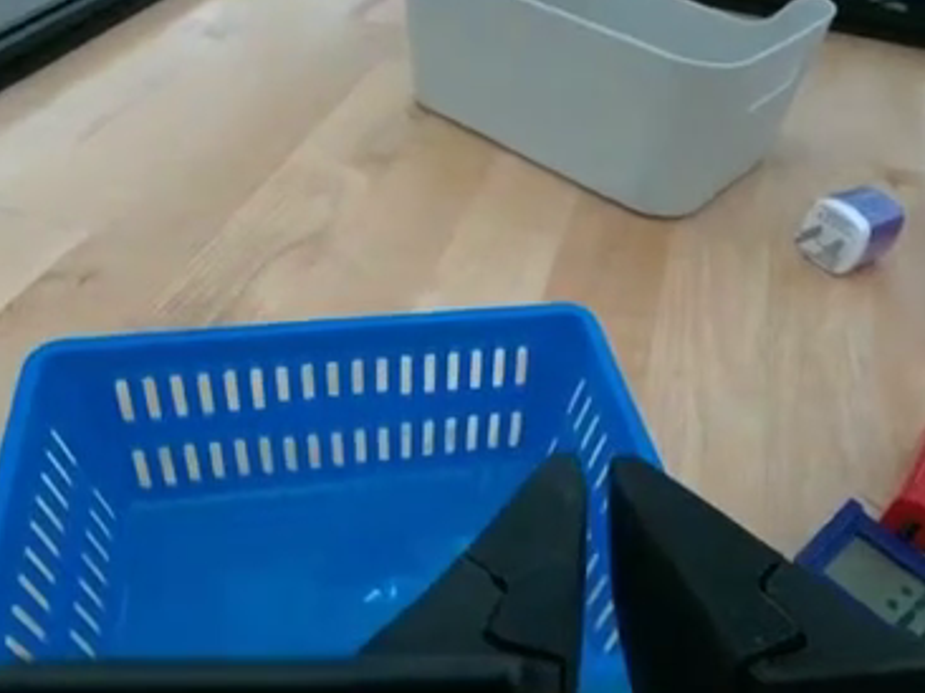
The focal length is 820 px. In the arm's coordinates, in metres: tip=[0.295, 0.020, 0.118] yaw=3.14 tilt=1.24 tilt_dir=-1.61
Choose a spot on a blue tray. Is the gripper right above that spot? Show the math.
Blue tray: pixel (309, 471)
Spot straight below the gripper: below the picture
Offset right in the picture ≈ -0.062 m
Offset up in the picture ≈ 0.099 m
Picture right, in the arm's axes = (cos(yaw), sin(yaw)) = (cos(3.14), sin(3.14)) = (-1.000, 0.002)
Picture up, in the arm's axes = (-sin(yaw), cos(yaw)) = (-0.002, -1.000)
Move = offset right × picture right + offset up × picture up = -0.062 × (-1.000, 0.002) + 0.099 × (-0.002, -1.000) = (0.062, -0.099) m
New position = tip + move = (0.295, 0.020) + (0.062, -0.099) = (0.357, -0.079) m
Length of the move = √(0.062² + (-0.099)²) = 0.117 m
Lined up (within 0.02 m)? 0.117 ≥ 0.02, so no
